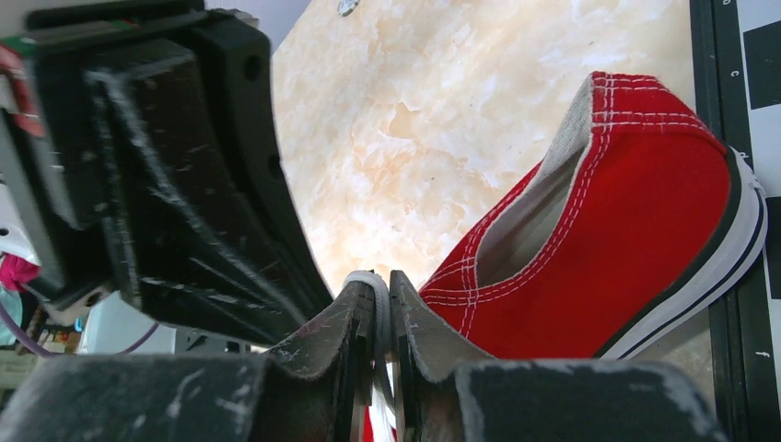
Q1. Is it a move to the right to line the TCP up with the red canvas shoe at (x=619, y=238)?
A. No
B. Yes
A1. B.

